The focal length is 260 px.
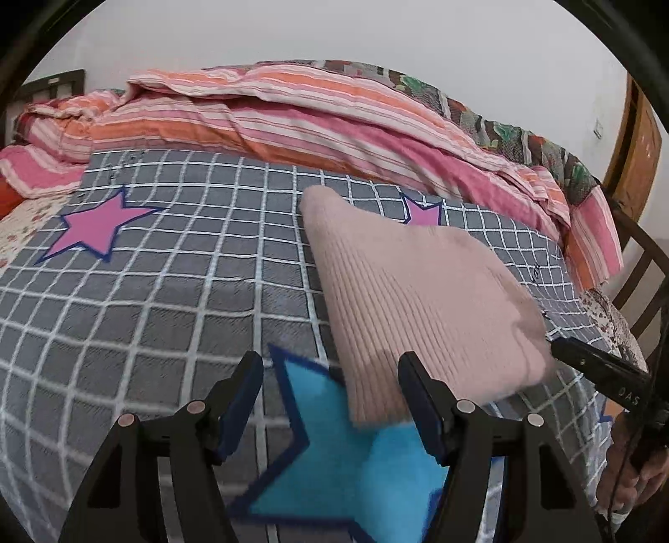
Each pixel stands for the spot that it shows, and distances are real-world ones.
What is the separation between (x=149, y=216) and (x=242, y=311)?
0.196 meters

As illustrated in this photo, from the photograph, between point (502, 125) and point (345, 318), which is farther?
point (502, 125)

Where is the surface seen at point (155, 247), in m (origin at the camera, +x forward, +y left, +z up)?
(0.209, 0.172, 0.043)

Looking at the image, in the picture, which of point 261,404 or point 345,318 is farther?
point 345,318

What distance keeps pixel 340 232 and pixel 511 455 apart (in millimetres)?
211

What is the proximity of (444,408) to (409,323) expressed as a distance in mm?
79

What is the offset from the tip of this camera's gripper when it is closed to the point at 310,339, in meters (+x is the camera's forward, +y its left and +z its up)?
(0.044, 0.013, 0.001)

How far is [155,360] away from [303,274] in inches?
5.83

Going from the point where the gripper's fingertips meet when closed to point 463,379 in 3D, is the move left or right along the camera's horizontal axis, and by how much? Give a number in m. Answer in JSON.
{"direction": "right", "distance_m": 0.072}

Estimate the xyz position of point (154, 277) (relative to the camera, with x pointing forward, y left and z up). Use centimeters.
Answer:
(17.8, 14.6, 1.1)

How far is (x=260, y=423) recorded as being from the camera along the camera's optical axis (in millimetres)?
122

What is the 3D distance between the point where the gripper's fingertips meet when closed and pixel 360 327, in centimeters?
2.9

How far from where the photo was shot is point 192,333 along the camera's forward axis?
0.152 metres

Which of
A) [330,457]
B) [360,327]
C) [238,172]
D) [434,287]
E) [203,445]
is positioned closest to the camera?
[203,445]

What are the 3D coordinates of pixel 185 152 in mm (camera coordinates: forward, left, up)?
(314, 226, 215)

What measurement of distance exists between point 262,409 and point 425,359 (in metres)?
0.093

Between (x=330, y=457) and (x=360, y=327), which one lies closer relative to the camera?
(x=330, y=457)

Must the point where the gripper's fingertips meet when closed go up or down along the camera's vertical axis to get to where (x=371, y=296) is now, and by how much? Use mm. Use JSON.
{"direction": "up", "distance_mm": 31}

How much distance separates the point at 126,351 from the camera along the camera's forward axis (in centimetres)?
12.4

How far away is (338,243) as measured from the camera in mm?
214

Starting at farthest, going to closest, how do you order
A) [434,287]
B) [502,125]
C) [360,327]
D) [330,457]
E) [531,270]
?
[502,125] > [531,270] > [434,287] > [360,327] > [330,457]

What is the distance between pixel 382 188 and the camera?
0.389 meters

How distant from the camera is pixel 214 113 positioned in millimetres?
321

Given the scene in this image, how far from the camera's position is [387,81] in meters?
0.406

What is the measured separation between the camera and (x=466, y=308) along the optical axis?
0.564 ft

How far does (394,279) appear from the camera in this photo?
0.183 metres

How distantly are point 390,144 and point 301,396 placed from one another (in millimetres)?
402
